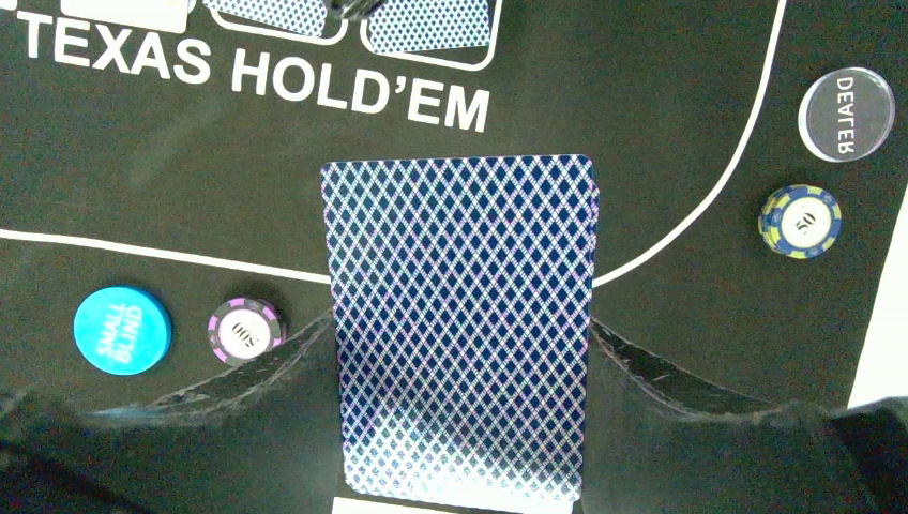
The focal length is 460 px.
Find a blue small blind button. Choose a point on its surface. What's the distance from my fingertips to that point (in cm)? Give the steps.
Where the fingertips would meet: pixel (455, 313), depth ≈ 14.9 cm
Blue small blind button: pixel (122, 329), depth ≈ 25.2 cm
Forward = object depth − fingertip depth = 25.2 − 14.9 = 10.3 cm
Right of the fingertips ≈ -18.5 cm
Down from the fingertips ≈ 2.2 cm
Distance = √(forward² + right² + down²) = √(10.3² + (-18.5)² + 2.2²) = 21.3 cm
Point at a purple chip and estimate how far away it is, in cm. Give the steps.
Position in the image: (246, 329)
Edge pixels: (212, 346), (275, 310)
Apparent size = √((275 − 212)² + (346 − 310)²) = 73 px
Physical size ≈ 4.0 cm
Distance from the camera = focal length × physical size / apparent size = 460 × 4.0 / 73 = 25.2 cm
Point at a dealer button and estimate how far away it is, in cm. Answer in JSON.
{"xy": [846, 115], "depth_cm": 25.3}
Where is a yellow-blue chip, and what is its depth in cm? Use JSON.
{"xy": [800, 222], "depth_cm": 25.4}
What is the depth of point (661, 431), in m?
0.07
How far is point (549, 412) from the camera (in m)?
0.11
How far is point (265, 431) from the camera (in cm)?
7.7
